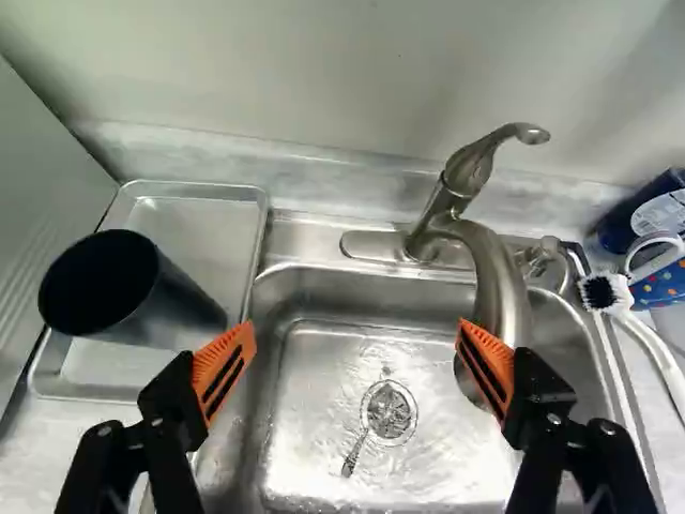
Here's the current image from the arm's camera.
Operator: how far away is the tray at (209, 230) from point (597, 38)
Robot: 526 mm
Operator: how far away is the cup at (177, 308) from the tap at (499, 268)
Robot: 269 mm
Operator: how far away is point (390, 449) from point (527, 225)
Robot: 483 mm
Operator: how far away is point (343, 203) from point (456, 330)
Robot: 361 mm
